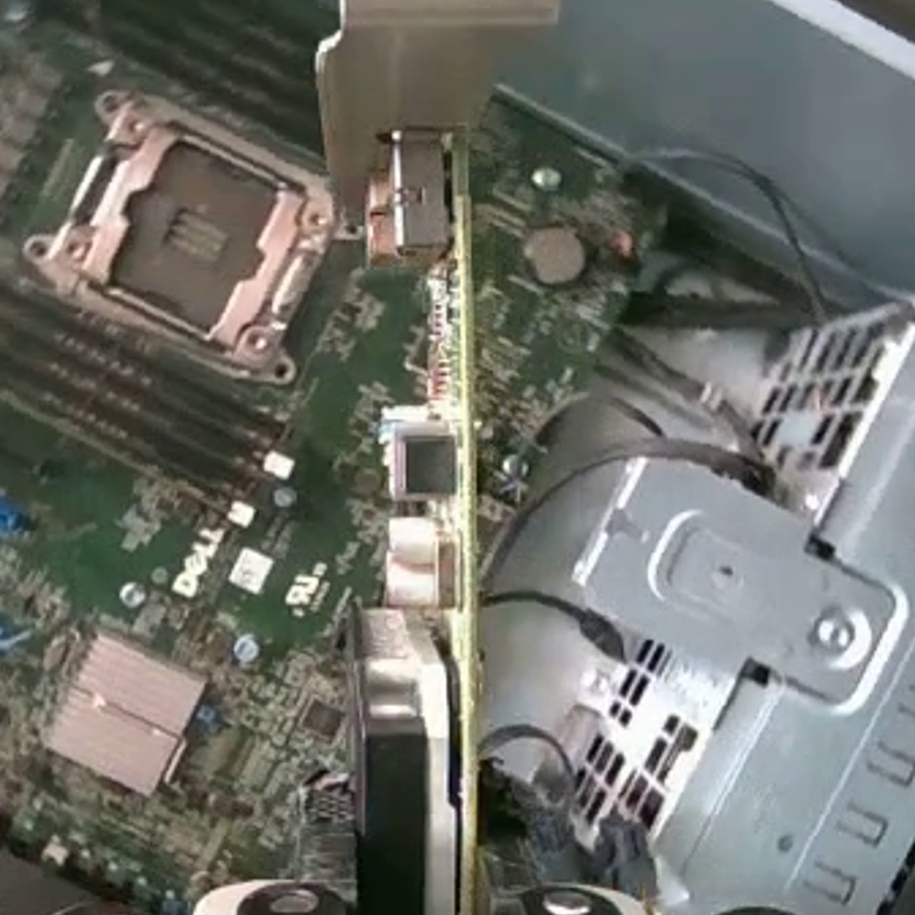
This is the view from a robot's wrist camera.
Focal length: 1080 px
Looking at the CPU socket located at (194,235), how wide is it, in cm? Around 8.4cm
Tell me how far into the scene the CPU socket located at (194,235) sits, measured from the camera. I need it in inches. Around 14.5in
